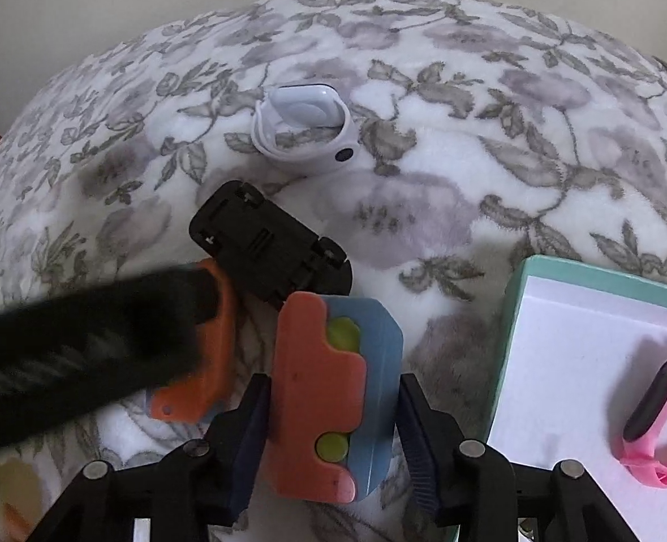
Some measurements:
I want to know how far point (152, 123) is from the camera.

The depth at point (152, 123) is 9.6 in.

How far into the scene is point (470, 113), counting from the camera?

The depth of point (470, 113) is 7.0 in.

What depth would a depth sensor at the camera report for point (409, 170)?

The range from the camera to point (409, 170) is 6.6 in.

what depth is point (189, 454) at

The range from the camera to point (189, 454) is 2.7 in.

How much distance separates the camera from point (218, 159)?

From where the picture was taken, point (218, 159) is about 7.8 in away.

I need to know: is point (380, 29) over 23 in from the camera? (yes/no)

No

I'd like the distance from the camera to point (446, 19).

In camera coordinates, point (446, 19) has a depth of 9.2 in.

